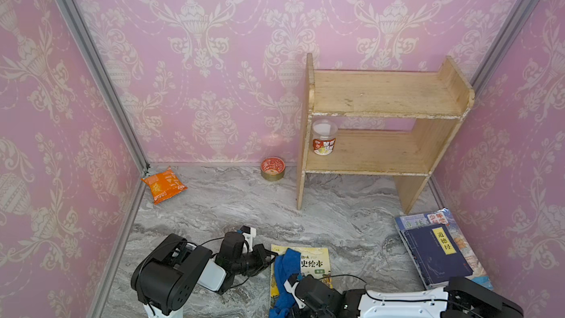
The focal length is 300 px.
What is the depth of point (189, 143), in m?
1.20
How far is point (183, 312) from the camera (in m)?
0.85
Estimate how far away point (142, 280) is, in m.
0.51
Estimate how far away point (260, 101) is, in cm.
105.1
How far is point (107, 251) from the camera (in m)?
1.01
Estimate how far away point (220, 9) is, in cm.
82.7
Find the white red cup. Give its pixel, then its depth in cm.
(324, 131), 94.9 cm
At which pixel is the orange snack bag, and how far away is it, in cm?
(164, 185), 111.5 cm
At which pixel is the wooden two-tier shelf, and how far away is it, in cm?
(446, 95), 81.0 cm
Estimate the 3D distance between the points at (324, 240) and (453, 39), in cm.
72.5
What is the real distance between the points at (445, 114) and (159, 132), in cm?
96.0
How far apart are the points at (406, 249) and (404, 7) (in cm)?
70.7
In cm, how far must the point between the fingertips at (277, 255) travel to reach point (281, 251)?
2.0
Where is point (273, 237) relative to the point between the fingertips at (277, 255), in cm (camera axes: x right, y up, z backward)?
-1.0, 5.0, -5.4
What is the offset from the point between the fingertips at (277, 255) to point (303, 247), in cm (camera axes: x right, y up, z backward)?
8.9, 1.9, -2.7
